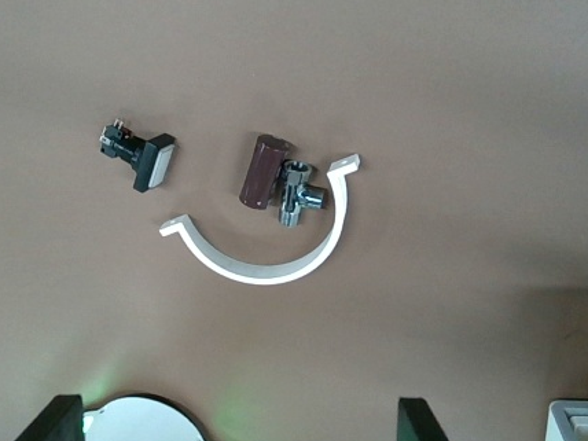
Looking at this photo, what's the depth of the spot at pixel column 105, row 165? 50.9cm.
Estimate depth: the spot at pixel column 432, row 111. 44.3cm.
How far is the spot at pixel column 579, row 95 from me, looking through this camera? 42.1cm.
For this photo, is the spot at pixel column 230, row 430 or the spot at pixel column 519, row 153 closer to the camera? The spot at pixel column 519, row 153.
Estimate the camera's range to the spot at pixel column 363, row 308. 53.3cm.
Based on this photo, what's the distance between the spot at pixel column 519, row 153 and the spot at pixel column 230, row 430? 44.8cm.
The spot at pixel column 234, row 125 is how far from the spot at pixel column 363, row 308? 21.9cm.
